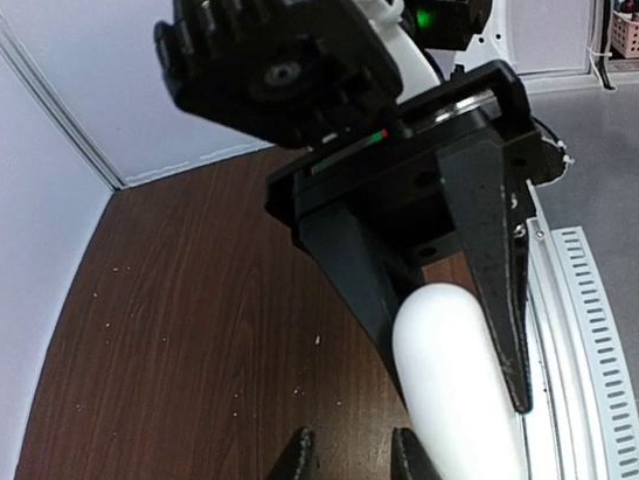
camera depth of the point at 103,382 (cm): 48.7
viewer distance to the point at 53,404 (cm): 49.4
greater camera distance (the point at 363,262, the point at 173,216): point at 173,216
